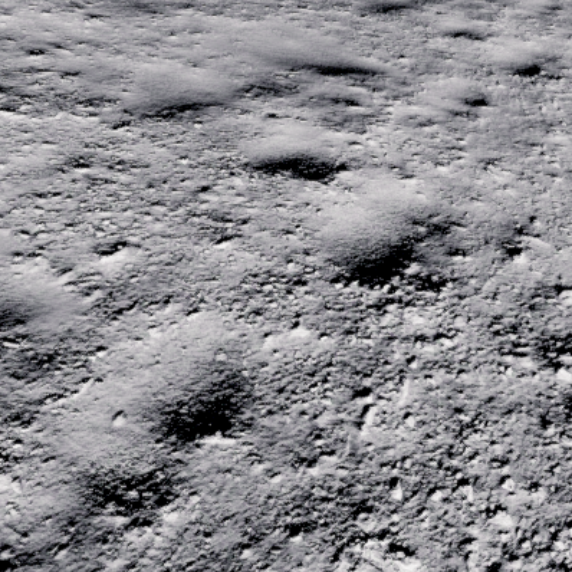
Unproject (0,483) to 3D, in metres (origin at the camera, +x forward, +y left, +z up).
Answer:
(1.55, 0.98, -0.69)

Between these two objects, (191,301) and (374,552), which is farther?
(191,301)

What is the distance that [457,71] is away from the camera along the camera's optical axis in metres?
5.10

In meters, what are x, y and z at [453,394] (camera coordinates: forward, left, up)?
(2.00, -0.75, -0.49)

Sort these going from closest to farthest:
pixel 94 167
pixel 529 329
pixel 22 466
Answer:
1. pixel 22 466
2. pixel 529 329
3. pixel 94 167

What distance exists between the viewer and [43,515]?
149 cm

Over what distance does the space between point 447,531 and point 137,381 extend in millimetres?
1338

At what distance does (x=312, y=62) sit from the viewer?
4.78 metres

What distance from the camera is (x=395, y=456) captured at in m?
1.75

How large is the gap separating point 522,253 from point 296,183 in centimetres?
149

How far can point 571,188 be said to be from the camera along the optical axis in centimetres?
347

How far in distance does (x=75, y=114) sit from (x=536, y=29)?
606 cm

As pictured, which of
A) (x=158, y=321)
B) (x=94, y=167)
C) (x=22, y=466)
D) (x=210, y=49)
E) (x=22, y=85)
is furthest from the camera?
(x=210, y=49)

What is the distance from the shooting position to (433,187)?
10.9 ft

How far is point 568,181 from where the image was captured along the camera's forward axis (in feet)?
11.7

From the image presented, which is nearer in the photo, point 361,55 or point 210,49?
point 210,49

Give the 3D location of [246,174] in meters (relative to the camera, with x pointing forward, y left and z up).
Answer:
(3.15, 0.26, 0.72)

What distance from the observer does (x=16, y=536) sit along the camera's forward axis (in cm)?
143

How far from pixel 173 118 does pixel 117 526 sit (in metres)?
2.94

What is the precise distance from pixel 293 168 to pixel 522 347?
6.16ft

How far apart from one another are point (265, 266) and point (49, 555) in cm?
160

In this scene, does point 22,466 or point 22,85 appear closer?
point 22,466

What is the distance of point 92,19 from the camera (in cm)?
494
